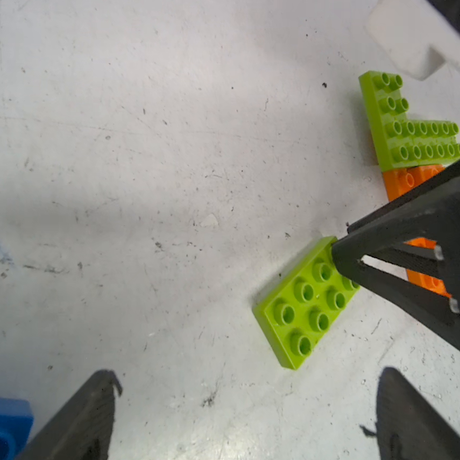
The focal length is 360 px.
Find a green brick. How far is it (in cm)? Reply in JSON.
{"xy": [412, 143], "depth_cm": 24.8}
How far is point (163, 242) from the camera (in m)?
0.154
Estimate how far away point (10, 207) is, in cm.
12.6
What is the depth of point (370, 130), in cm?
24.3
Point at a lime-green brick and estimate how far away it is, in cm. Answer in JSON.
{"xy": [308, 301], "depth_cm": 17.6}
